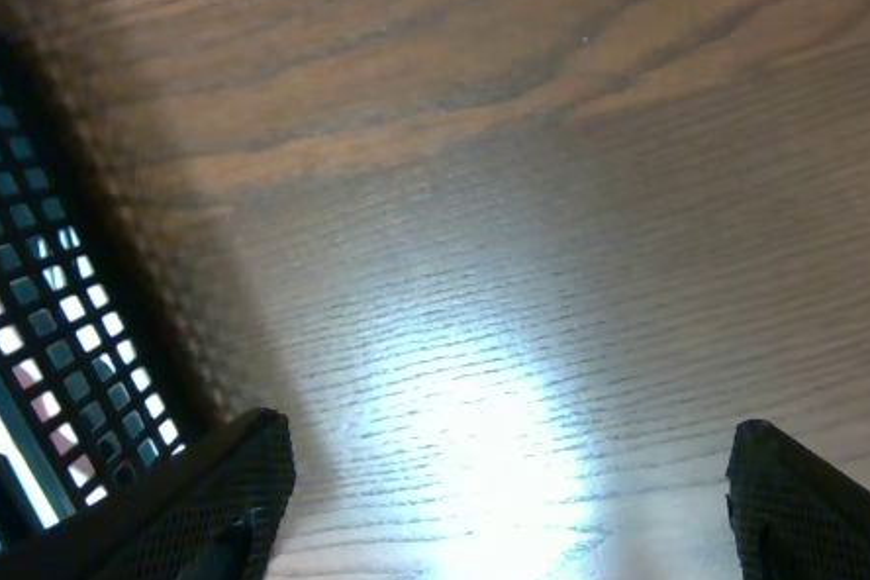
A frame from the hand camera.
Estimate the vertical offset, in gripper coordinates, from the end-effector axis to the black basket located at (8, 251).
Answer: It's 2.4 cm down in the gripper's frame.
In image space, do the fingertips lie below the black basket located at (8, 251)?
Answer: Yes.
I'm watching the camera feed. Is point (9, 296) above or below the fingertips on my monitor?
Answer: In the picture, point (9, 296) is above the fingertips.
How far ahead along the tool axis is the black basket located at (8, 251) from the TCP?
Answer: That'd be 11.8 cm.
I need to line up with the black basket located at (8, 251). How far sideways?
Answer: Close to 16.9 cm to the left.
